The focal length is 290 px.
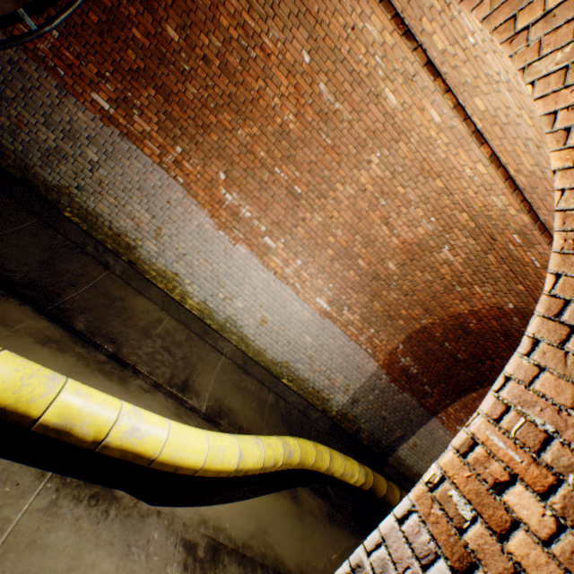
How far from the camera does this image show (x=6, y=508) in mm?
1921

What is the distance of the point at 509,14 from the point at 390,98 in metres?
1.74

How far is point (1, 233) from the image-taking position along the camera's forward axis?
405cm

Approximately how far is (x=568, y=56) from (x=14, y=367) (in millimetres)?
3747

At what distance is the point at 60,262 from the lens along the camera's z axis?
14.5ft

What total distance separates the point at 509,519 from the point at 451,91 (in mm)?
3187

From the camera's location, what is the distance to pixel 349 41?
2949mm

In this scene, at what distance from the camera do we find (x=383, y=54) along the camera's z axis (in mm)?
2760

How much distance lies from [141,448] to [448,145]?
4.24 meters

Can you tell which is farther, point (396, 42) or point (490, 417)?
point (396, 42)

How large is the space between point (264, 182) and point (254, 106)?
1122mm

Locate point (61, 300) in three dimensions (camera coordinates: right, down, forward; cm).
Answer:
(-313, 18, 398)

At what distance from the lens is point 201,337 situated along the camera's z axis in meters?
5.46

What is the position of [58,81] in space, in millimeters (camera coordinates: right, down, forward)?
(-3452, -3112, 4340)

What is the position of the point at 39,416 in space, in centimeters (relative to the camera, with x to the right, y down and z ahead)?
(-183, 96, 212)

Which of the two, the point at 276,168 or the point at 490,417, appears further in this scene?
the point at 276,168

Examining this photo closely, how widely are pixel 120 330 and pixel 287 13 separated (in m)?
4.71

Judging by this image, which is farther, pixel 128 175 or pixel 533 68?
pixel 128 175

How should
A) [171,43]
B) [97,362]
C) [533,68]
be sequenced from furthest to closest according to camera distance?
[171,43], [97,362], [533,68]

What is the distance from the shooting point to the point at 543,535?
827 millimetres

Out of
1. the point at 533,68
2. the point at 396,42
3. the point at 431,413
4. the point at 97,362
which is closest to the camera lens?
the point at 533,68

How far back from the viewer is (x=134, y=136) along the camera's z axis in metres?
4.64

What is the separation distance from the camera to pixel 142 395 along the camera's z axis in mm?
3883
